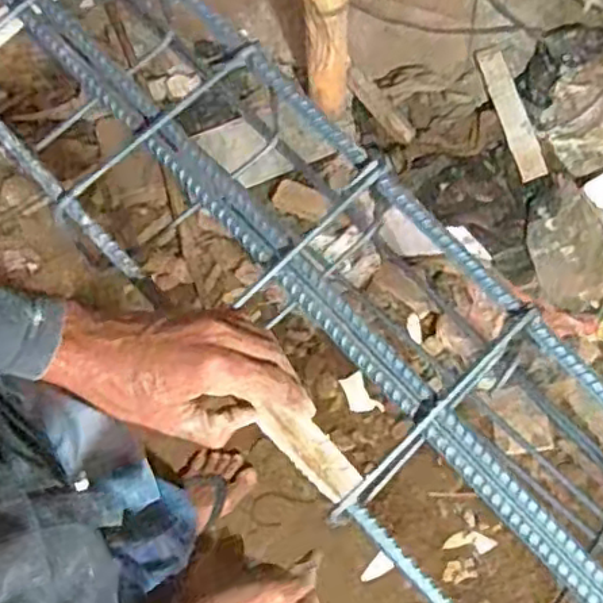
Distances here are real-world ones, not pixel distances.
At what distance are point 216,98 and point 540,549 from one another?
4.123ft

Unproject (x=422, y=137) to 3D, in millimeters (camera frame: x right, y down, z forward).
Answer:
(224, -302, 1386)

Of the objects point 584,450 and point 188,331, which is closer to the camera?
point 188,331

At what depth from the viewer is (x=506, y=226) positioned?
4.370 ft

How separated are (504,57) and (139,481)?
0.99 metres

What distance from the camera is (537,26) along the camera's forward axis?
137.2cm

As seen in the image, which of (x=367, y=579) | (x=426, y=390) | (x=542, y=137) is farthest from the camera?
(x=542, y=137)

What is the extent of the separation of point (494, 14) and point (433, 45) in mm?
124

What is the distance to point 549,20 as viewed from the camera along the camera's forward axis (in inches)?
53.92

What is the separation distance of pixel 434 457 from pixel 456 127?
600 mm

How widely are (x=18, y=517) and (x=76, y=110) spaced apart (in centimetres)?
133.9

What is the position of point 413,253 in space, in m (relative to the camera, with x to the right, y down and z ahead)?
(0.205, -0.087, 1.365)

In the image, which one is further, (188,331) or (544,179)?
(544,179)

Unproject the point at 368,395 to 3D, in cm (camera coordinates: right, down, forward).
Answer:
(12.0, 16.7, 132.5)

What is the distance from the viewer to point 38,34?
1.52 metres

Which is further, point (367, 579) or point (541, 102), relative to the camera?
point (541, 102)

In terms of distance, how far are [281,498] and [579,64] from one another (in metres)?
0.94

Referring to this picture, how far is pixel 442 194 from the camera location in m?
1.36

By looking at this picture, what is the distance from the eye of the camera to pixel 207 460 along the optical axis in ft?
4.29

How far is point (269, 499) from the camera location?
4.195ft

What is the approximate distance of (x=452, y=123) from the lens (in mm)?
1383

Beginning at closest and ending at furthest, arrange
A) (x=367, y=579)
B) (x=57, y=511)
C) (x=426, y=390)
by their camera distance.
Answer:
1. (x=57, y=511)
2. (x=426, y=390)
3. (x=367, y=579)

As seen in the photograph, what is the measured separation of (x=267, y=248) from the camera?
1.823 ft
